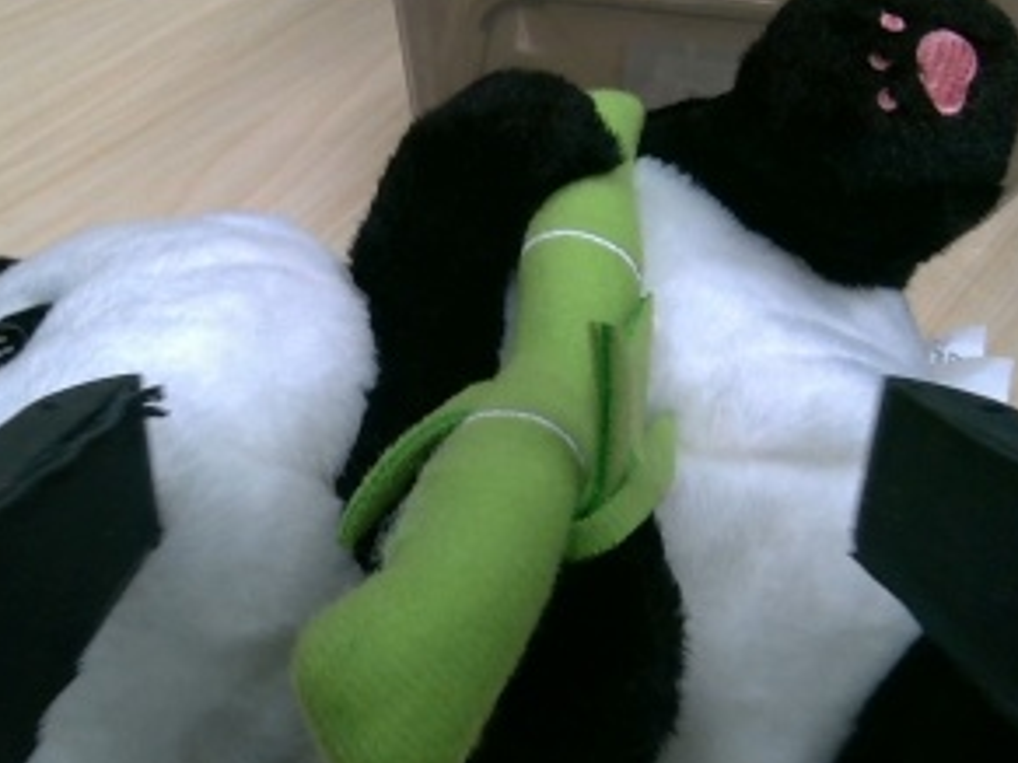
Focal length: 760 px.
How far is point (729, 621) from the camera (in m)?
0.10
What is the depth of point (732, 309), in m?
0.12
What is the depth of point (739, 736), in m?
0.10
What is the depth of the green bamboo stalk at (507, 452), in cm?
9.0
